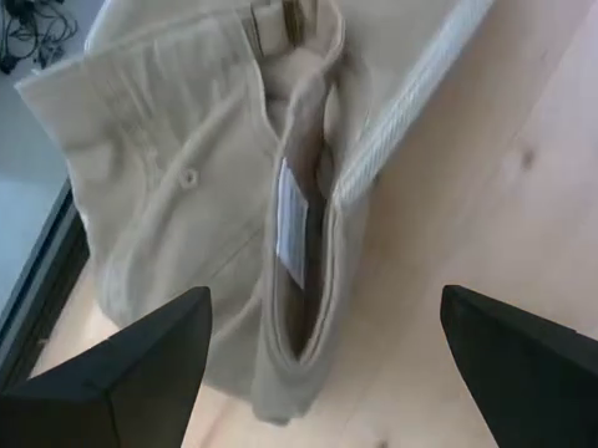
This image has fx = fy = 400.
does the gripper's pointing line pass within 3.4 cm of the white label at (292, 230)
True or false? True
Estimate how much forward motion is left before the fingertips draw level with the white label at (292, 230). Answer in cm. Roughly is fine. 1
